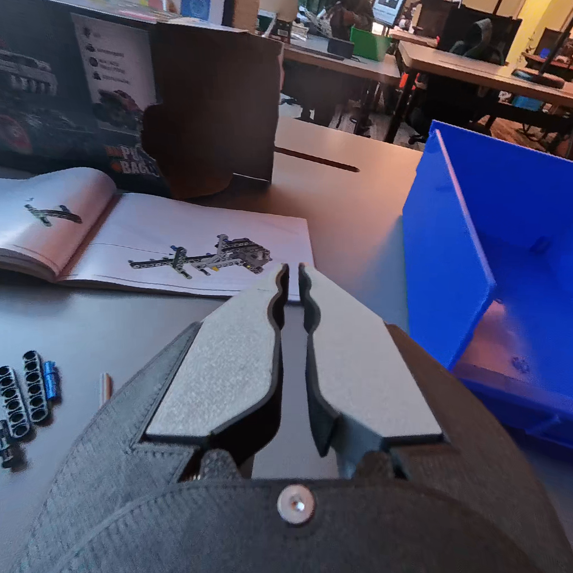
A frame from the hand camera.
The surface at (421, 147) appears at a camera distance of 259.0 cm.
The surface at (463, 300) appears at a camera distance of 15.6 cm.
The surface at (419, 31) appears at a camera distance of 381.9 cm.
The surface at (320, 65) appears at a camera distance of 140.1 cm.
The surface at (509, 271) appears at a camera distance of 33.6 cm.
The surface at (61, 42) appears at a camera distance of 24.2 cm.
